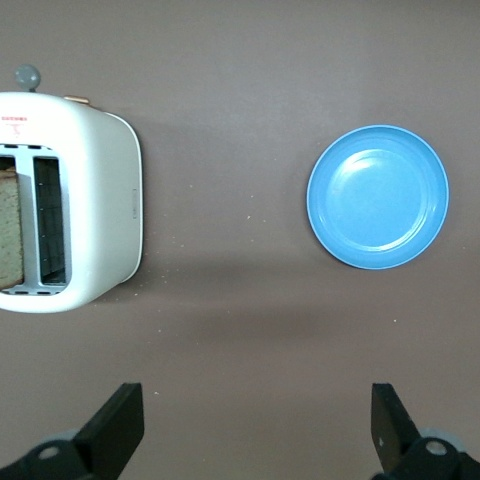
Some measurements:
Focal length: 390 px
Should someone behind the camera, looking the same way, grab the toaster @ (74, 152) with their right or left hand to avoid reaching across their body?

left

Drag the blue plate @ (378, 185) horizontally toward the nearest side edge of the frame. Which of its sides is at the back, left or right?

left

